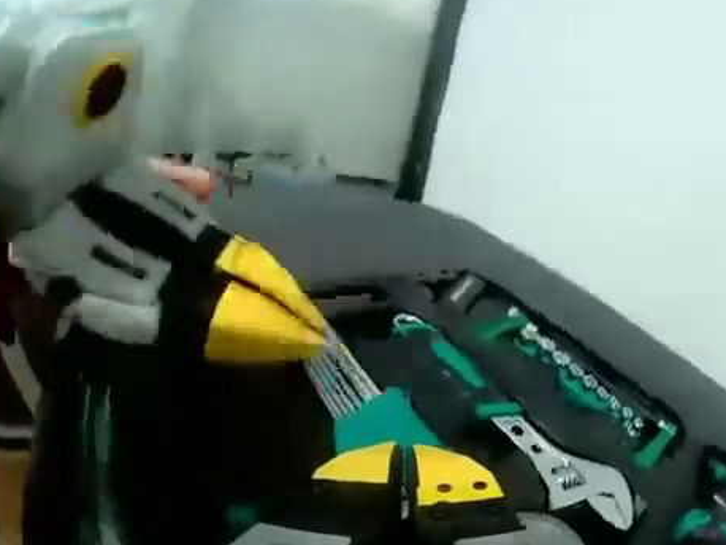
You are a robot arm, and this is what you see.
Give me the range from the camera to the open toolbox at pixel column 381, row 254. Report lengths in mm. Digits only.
386
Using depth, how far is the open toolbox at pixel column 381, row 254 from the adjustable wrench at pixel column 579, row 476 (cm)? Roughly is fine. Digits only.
31
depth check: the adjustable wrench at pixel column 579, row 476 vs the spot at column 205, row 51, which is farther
spot at column 205, row 51
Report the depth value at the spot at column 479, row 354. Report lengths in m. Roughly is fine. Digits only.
0.21
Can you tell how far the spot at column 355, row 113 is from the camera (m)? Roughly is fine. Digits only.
0.76
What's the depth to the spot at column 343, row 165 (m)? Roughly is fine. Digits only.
0.81
